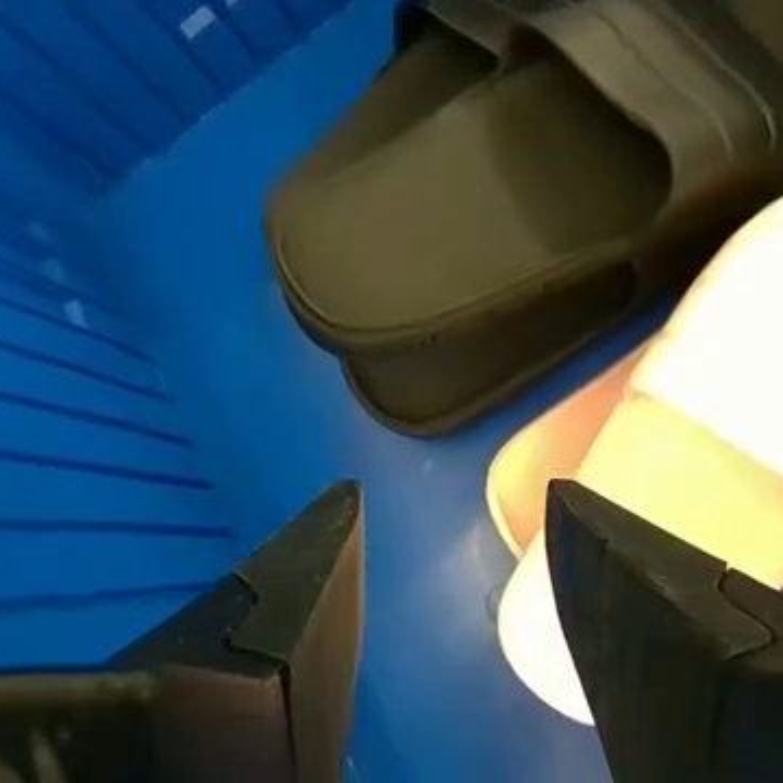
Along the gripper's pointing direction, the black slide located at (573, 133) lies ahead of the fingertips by 211 millimeters.
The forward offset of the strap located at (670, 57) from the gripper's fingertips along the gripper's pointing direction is 192 millimeters.
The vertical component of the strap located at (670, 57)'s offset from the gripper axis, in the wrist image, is 78 millimeters up.
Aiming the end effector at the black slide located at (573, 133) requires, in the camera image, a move up.
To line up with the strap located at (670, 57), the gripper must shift right.
